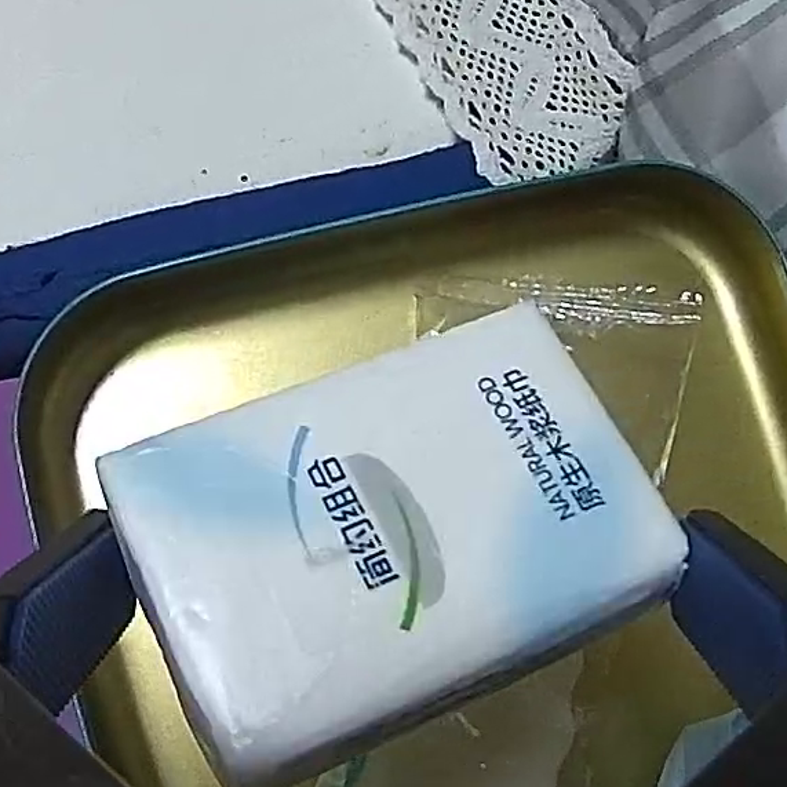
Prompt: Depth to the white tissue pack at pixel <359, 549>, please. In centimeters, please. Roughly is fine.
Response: 12

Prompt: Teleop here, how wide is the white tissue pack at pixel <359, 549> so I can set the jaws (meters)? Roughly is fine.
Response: 0.06

